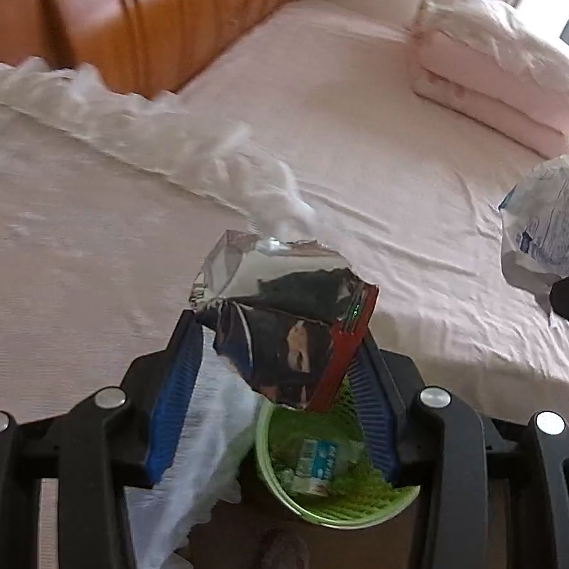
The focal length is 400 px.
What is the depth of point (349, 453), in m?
0.657
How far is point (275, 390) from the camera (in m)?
0.102
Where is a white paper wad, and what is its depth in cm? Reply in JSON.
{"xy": [555, 237], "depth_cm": 15.4}
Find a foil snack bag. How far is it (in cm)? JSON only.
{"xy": [286, 309], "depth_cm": 10.2}
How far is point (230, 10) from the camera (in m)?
1.021
